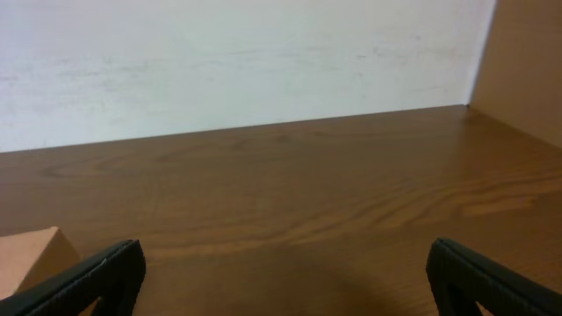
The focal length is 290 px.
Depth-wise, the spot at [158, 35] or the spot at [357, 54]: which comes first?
the spot at [158, 35]
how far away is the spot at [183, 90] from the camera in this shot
562 millimeters
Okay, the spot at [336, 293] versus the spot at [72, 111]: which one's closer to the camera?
the spot at [336, 293]
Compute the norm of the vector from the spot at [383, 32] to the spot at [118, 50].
513 millimeters
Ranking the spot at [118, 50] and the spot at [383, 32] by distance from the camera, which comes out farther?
the spot at [383, 32]
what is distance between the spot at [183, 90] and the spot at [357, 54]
367 millimeters
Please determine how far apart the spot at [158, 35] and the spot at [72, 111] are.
223 millimeters
